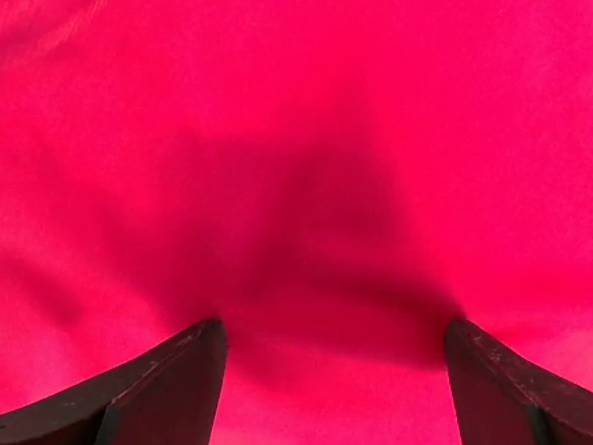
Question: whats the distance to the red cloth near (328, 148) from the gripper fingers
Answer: 2.0in

